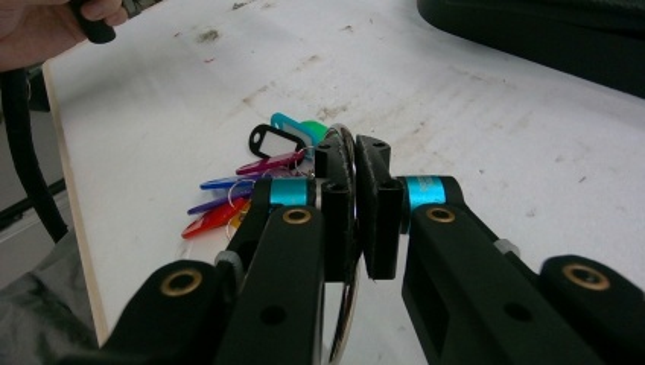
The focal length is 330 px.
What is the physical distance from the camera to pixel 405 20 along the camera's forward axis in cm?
28.7

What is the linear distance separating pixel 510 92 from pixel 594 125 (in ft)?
0.158

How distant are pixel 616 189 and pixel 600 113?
0.172 feet

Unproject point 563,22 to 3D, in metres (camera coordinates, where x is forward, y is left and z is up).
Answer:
(0.186, -0.137, 0.091)

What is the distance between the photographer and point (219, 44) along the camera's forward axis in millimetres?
337

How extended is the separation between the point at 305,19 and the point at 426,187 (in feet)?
0.977

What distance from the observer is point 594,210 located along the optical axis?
14.8cm

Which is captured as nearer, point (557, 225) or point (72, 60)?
point (557, 225)

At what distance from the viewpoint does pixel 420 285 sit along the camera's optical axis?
7.4cm

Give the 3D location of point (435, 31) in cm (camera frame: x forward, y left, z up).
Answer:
(26.6, -9.2, 12.2)

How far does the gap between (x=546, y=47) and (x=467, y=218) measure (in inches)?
7.54

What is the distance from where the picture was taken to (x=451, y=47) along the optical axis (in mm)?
247

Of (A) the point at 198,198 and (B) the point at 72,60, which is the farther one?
(B) the point at 72,60

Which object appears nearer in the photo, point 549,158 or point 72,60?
point 549,158

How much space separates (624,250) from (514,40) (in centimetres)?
14.7

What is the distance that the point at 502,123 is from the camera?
7.50 inches

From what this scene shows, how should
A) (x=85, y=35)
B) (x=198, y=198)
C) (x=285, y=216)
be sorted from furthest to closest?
1. (x=85, y=35)
2. (x=198, y=198)
3. (x=285, y=216)

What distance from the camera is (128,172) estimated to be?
0.241 meters

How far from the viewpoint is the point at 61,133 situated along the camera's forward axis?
0.991 ft

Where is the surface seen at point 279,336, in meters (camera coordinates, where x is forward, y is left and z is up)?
(0.046, 0.006, -0.022)

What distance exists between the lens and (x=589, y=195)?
0.501 feet

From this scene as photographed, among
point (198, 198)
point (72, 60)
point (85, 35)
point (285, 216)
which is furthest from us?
point (72, 60)

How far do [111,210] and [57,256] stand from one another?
0.199m
